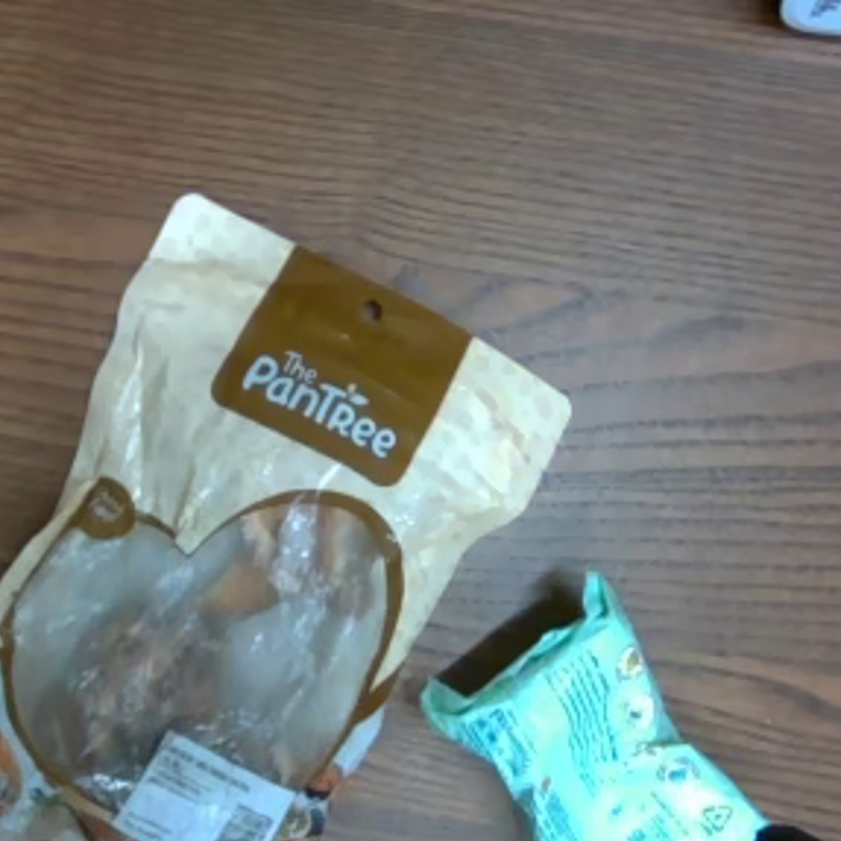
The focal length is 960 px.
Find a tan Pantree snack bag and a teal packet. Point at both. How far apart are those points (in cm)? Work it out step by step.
Tan Pantree snack bag: pixel (320, 438), depth ≈ 30.5 cm
Teal packet: pixel (646, 821), depth ≈ 31.1 cm
Difference across the image ≈ 16.5 cm
Depth difference = 31.1 − 30.5 = 0.6 cm
Total distance = √(difference across the image² + depth difference²) = √(16.5² + 0.6²) = 16.5 cm
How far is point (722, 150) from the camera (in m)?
0.33
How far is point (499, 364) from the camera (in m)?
0.33
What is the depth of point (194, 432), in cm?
31.1
